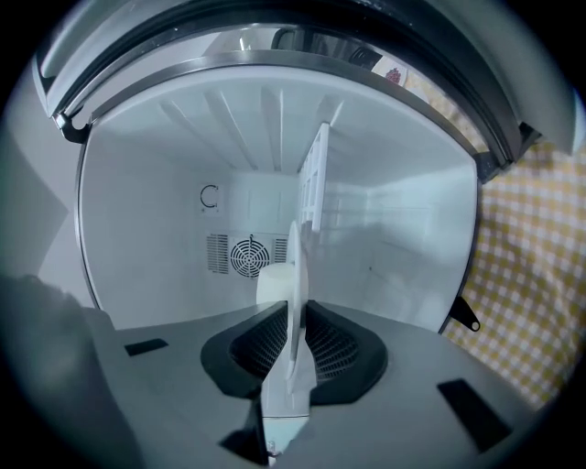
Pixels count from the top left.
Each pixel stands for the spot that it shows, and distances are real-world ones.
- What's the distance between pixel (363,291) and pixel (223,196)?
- 0.351 meters
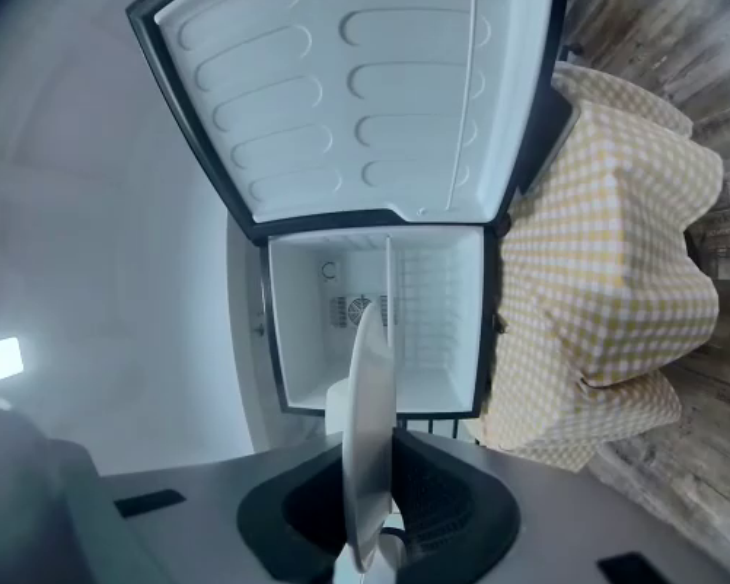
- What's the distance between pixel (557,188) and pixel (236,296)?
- 1.760 meters
